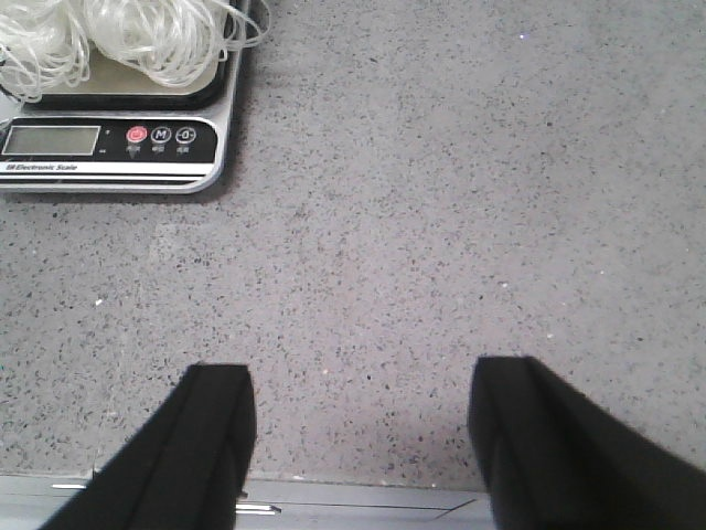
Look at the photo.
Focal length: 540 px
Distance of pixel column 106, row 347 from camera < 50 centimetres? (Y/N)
Y.
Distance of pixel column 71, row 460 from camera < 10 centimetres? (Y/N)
N.
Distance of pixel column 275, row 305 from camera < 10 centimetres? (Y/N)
N.
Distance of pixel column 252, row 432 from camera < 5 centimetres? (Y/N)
N.
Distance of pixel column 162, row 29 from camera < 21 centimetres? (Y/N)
N.
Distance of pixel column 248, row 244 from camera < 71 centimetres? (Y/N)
Y.
